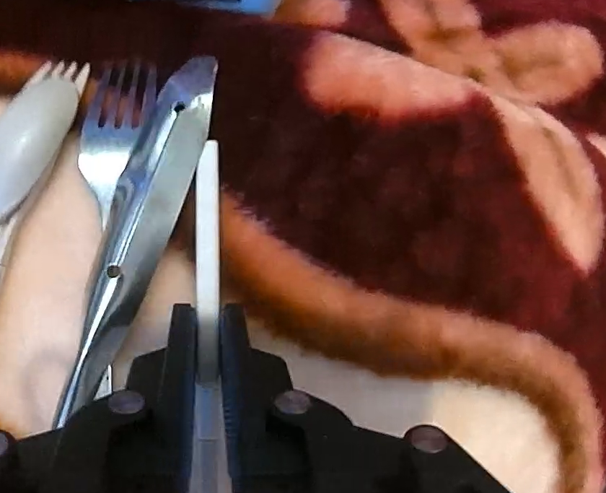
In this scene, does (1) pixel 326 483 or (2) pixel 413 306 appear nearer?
(1) pixel 326 483

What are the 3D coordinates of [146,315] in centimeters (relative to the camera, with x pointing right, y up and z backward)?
(-4.6, -2.1, -12.5)

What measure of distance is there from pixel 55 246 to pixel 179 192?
44 mm

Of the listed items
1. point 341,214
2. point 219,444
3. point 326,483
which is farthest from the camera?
point 341,214

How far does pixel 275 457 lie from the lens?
7.1 cm

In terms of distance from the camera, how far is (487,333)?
14.0 cm

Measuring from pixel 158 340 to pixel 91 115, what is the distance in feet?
0.255

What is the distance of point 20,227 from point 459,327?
0.148 metres

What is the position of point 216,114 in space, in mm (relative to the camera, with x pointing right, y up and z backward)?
(-28, 44, -141)

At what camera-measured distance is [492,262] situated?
0.475ft

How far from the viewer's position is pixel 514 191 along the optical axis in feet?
0.497

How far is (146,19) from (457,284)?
148 millimetres

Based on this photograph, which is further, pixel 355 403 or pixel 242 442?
pixel 355 403

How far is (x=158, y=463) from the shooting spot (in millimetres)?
65

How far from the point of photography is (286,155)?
0.141 meters

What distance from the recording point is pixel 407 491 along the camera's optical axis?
0.065 metres

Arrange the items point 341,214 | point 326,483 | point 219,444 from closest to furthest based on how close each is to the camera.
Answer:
point 326,483, point 219,444, point 341,214

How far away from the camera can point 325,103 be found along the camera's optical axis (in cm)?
14.7

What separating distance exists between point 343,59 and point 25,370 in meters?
0.153

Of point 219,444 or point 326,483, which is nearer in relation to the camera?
point 326,483

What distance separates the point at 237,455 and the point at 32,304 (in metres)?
0.090

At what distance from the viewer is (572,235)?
6.01 inches

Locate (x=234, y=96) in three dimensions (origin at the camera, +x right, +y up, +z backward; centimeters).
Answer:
(-2.2, 5.1, -14.3)
